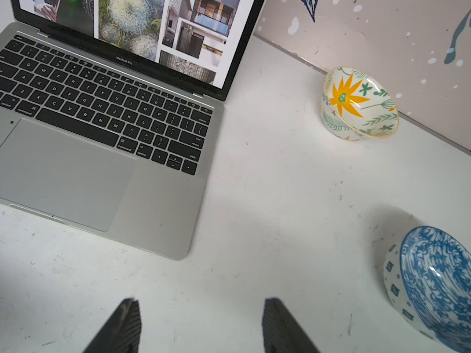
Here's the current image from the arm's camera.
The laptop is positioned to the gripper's left.
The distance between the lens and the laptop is 11.5 in.
